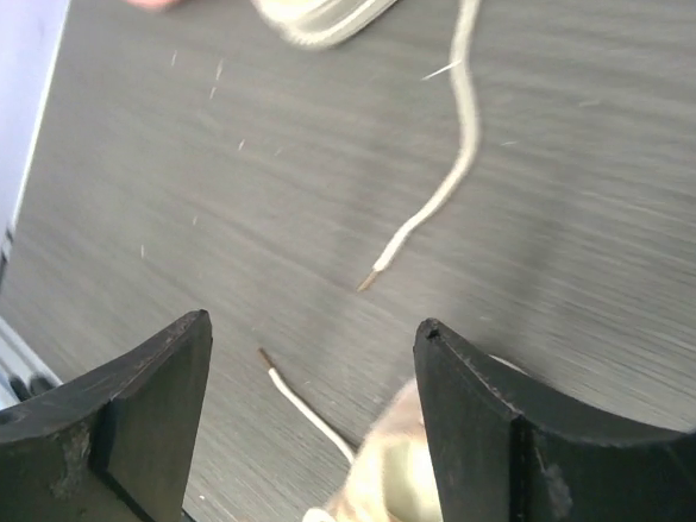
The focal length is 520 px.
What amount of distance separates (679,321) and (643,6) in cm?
15.1

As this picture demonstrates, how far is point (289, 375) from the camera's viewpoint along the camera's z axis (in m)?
0.35

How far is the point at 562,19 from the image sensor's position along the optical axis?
0.893ft

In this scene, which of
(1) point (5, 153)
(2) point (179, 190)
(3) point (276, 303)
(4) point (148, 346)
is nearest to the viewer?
(4) point (148, 346)

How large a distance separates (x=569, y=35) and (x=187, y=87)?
0.29m

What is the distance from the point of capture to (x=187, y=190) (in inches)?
16.27

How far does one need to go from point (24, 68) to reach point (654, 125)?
615mm

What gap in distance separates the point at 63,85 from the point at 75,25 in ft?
0.20

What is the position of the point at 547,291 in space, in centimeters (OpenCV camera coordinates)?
(10.3, 1.6, 27.2)

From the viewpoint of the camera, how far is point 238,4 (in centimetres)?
39.0

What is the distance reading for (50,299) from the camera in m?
0.51

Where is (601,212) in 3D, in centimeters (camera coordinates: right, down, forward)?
(12.5, -2.4, 26.0)

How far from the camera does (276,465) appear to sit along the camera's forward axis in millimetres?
358

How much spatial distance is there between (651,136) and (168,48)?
0.37 m

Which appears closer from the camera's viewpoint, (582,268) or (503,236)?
(582,268)

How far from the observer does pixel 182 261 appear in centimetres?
41.4

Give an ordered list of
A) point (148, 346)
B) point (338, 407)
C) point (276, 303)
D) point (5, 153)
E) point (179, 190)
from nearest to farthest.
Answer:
point (148, 346) < point (338, 407) < point (276, 303) < point (179, 190) < point (5, 153)

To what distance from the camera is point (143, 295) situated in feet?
1.44

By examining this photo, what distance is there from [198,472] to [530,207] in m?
0.31

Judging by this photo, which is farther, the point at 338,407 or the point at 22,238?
the point at 22,238

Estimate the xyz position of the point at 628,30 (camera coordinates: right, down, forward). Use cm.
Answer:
(13.6, -11.2, 25.7)

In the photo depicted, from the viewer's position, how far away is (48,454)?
60mm

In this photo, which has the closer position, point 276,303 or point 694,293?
point 694,293
